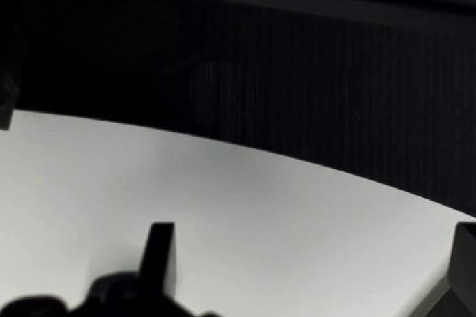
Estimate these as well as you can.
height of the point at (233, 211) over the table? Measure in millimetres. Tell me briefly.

Relative to the table, the height of the point at (233, 211) is 0 mm.

